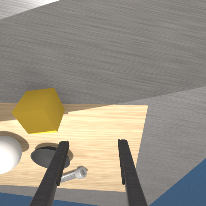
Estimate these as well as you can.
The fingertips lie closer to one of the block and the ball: the block.
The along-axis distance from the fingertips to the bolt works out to 5.8 in.
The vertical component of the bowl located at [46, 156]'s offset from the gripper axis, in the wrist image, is 7.5 in down.
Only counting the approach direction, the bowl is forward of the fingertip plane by 6.2 in.
